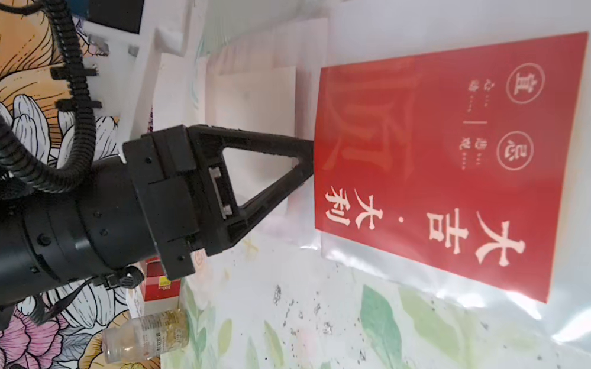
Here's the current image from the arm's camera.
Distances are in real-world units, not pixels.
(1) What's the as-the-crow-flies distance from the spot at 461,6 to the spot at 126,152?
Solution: I'd say 16.6 centimetres.
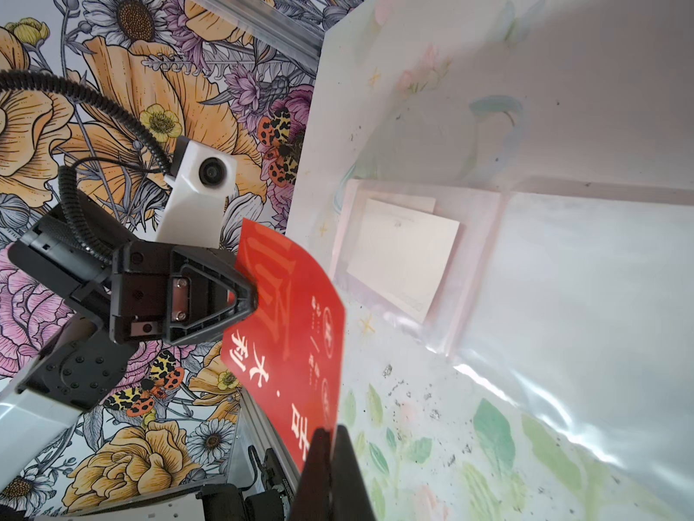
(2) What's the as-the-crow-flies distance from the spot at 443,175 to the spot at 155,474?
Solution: I'd say 84.7 centimetres.
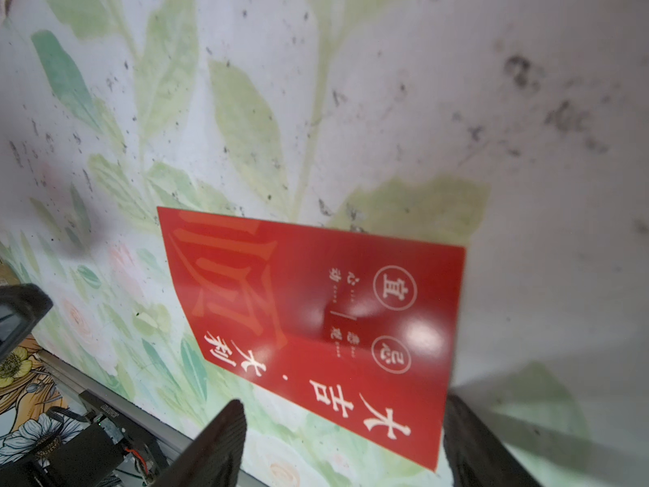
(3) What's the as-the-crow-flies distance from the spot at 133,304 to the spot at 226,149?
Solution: I'd say 16.6 centimetres.
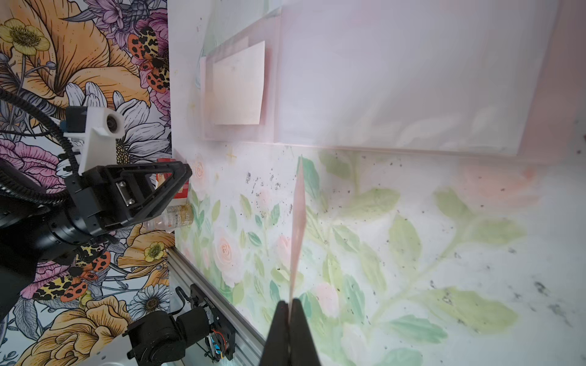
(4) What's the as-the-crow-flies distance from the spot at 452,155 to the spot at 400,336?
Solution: I'd say 15.8 centimetres.
